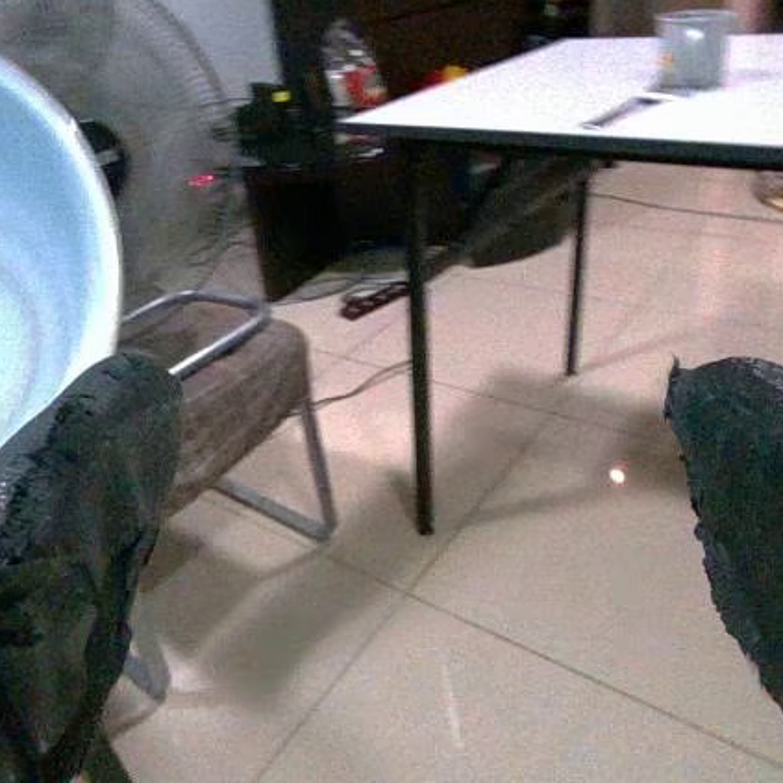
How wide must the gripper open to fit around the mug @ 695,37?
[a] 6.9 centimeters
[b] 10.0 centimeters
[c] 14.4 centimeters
a
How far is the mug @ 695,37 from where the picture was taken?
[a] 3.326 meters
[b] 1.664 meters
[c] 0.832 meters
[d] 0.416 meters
c
